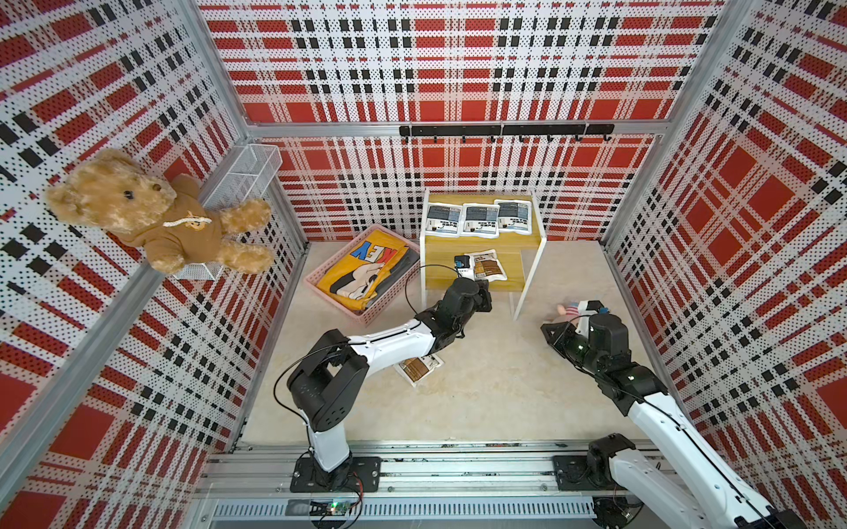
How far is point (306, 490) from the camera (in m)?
0.727
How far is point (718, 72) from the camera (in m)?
0.787
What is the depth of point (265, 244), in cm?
104.5
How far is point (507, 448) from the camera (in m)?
0.813
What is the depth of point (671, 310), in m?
0.949
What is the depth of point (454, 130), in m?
0.925
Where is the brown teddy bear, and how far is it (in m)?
(112, 190), 0.491 m
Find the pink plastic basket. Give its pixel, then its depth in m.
(311, 283), 1.034 m
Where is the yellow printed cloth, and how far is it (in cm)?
(353, 281), 103.2 cm
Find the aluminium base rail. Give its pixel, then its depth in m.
(524, 482), 0.743 m
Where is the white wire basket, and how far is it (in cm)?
(247, 174), 78.9 cm
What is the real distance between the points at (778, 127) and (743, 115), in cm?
9.5
